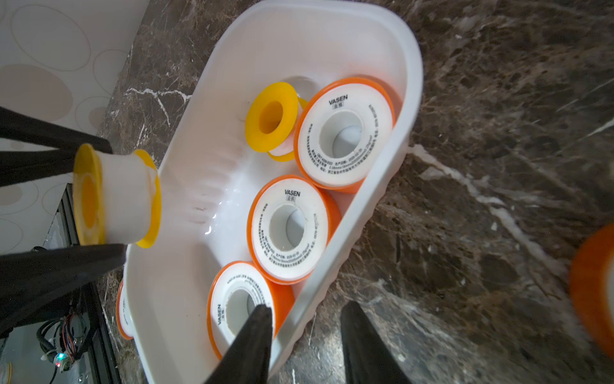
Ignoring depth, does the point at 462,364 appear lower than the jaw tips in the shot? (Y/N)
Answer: Y.
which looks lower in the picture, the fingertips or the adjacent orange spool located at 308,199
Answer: The fingertips.
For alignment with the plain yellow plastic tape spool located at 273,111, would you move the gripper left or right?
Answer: Left.
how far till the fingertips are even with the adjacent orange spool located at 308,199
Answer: Around 6.9 centimetres.
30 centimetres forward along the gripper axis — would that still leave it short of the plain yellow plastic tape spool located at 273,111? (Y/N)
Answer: N.
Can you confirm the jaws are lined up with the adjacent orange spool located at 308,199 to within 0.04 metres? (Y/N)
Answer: Y.
